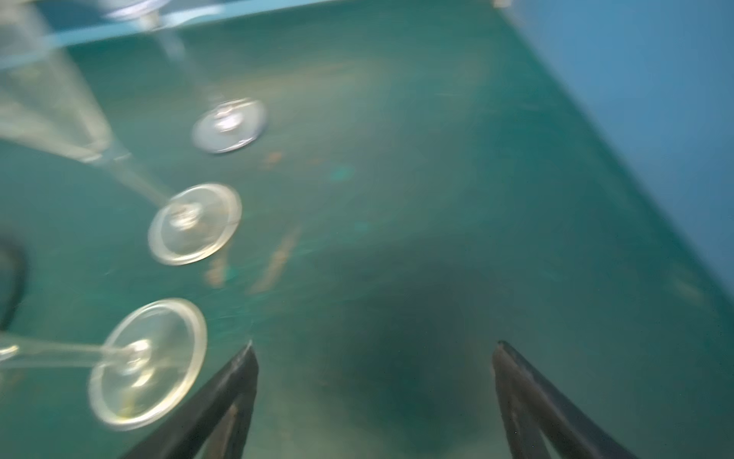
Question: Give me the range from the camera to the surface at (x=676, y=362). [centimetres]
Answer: roughly 15.0 cm

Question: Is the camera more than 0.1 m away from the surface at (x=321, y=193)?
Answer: yes

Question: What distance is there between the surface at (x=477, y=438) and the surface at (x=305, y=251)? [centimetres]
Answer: roughly 15.1 cm

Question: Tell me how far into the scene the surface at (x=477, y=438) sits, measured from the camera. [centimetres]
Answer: roughly 14.1 cm

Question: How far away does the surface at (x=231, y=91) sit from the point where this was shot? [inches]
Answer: roughly 11.8 in

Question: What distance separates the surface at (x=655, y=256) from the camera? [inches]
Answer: roughly 7.0 in

